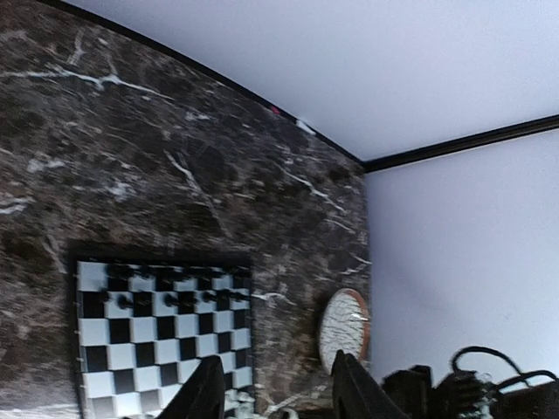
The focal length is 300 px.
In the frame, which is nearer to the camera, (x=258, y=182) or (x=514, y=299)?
(x=258, y=182)

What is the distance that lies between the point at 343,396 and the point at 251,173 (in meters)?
0.474

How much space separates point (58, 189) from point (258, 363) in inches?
16.02

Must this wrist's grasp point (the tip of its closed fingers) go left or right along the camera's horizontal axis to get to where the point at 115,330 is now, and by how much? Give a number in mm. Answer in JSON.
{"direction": "left", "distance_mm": 184}

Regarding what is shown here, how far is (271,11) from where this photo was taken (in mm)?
388

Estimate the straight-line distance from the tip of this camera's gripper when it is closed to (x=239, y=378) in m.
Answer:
0.385

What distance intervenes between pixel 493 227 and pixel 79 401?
948mm

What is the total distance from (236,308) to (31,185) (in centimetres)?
32.9

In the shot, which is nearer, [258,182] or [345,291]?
[258,182]

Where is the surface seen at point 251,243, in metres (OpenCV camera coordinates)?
(-0.034, 0.055, 0.507)

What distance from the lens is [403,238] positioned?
0.857 metres

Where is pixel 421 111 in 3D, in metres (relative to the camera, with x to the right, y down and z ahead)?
(0.366, -0.243, 0.645)

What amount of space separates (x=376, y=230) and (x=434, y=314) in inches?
12.88

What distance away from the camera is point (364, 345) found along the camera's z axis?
2.228 ft

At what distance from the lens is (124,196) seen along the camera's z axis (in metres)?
0.354

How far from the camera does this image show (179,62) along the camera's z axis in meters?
0.447

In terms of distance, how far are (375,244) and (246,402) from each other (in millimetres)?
656

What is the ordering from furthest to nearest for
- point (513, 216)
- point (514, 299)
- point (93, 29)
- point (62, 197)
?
point (513, 216)
point (514, 299)
point (93, 29)
point (62, 197)

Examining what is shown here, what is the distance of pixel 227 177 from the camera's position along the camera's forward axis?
489mm

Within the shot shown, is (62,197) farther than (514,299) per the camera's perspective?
No

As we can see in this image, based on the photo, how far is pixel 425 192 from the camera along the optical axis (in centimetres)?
83.6

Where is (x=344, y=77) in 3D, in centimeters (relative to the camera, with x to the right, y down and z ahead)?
(14.4, -26.4, 54.4)

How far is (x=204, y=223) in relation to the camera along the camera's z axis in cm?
44.2

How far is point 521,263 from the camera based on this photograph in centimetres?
59.8

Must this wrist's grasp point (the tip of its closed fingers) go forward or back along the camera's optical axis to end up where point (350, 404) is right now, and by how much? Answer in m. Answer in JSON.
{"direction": "back", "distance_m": 0.019}

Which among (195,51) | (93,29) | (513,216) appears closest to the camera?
(93,29)

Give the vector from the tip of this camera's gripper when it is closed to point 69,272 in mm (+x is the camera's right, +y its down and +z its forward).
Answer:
(-225, 14, 181)
